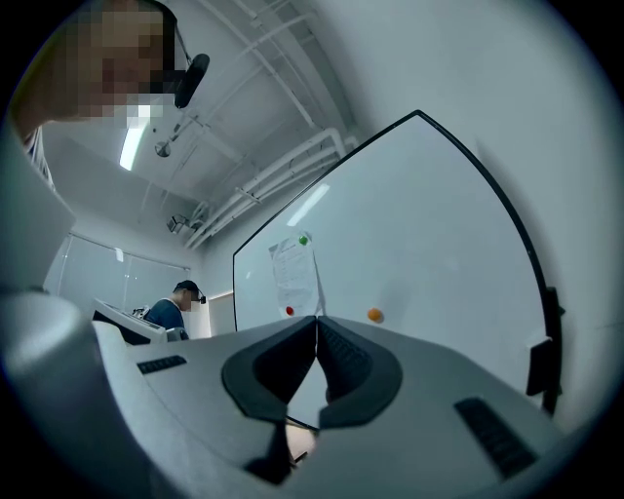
What's the spatial distance between pixel (354, 271) and pixel (236, 219), in centimeters? Return JSON.
Answer: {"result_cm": 265.6}
Please give distance of pixel (293, 188) from pixel (423, 166). Give it in centimeters. Return JSON.
Answer: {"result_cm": 179.9}
What's the camera depth reading for pixel (423, 166), in centimeters? Return JSON.
Answer: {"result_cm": 28.4}
Find the distance between pixel (293, 188) and the camera. Give it in centimeters. Return JSON.
Answer: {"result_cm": 189.5}
What is the distance between the camera and pixel (236, 219), in centimeters? Return JSON.
Answer: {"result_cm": 247.0}
When you look at this photo, can you tell me which of the two, pixel (405, 313) or pixel (319, 121), is positioned farther away from the camera that took it? Return JSON.
Answer: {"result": "pixel (319, 121)"}
